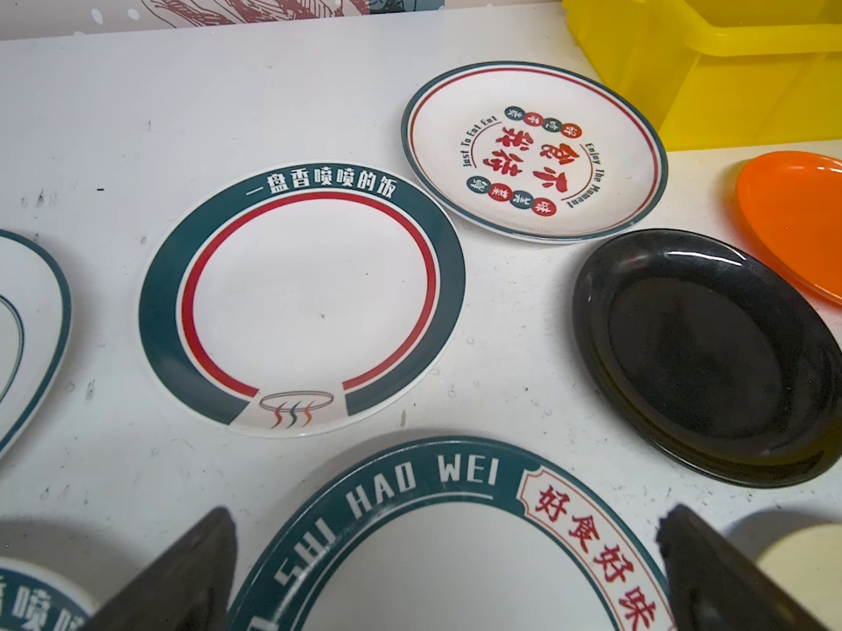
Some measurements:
Would the part of the yellow plastic bin seen at <742, 65> be in the half of this photo touching the neighbouring image if the neighbour went on the right?
yes
Suppose the arm on whichever side of the frame is closer handles the yellow plastic bin seen at <742, 65>. Is that the left-side arm?
no
